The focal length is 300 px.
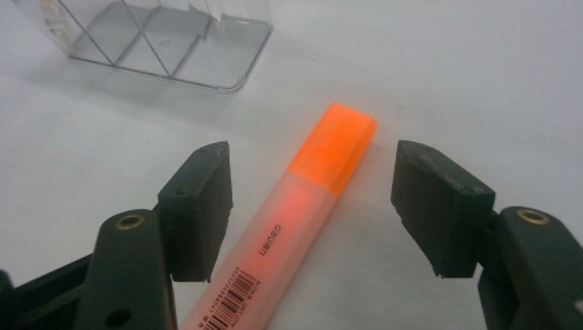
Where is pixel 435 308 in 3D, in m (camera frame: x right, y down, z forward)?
(0.052, 0.052, 0.108)

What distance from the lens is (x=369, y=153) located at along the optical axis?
0.140 m

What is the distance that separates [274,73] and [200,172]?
10.5 centimetres

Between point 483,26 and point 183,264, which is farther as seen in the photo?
point 483,26

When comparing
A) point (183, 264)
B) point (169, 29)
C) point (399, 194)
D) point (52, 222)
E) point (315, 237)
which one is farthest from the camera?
point (169, 29)

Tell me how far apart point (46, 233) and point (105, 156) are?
43mm

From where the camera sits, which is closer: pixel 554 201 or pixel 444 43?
pixel 554 201

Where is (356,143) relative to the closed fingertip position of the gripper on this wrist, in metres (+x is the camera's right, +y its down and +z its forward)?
(0.019, -0.016, 0.016)

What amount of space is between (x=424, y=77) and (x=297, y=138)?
0.249 ft

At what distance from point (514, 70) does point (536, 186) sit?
0.067 m

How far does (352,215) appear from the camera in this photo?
0.416ft

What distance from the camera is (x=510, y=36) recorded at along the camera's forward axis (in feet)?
0.547

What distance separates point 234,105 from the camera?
0.526ft

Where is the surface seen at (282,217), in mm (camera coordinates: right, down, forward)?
(-3, 20, 112)

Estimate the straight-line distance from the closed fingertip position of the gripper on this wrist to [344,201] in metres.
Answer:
0.025

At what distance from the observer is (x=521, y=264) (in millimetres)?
56

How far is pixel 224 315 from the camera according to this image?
0.099 meters

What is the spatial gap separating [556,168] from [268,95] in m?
0.137

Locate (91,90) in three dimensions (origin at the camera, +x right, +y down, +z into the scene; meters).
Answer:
(-0.119, -0.044, 0.176)

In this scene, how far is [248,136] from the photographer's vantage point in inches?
5.91

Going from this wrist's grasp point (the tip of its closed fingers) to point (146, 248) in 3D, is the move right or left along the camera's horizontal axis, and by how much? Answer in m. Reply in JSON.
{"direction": "left", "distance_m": 0.038}

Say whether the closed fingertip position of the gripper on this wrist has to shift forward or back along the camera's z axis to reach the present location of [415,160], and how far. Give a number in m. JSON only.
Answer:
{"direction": "back", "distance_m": 0.025}

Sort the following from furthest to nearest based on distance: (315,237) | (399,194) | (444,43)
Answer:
(444,43) → (315,237) → (399,194)

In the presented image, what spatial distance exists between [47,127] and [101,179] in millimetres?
55

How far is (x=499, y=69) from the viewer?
15.6 centimetres

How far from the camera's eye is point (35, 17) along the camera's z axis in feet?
0.536

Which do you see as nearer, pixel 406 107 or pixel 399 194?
pixel 399 194
